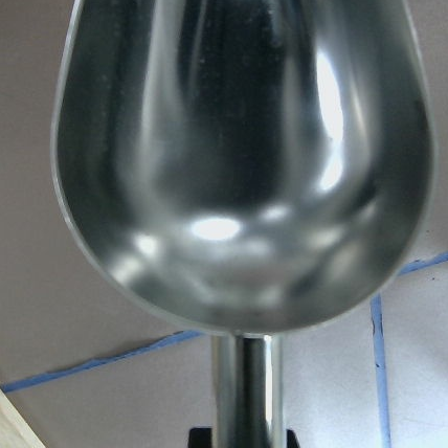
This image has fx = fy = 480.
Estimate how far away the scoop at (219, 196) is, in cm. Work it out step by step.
Actual span: about 12.2 cm
Edge pixels: (59, 196), (426, 196)
Span in the image = 426 - 59 = 367 px
Distance from the camera = focal length * actual span / span in the image = 480 * 12.2 / 367 = 16.0 cm
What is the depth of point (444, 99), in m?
0.37
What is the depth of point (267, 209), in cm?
14.7
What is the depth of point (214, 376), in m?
0.11
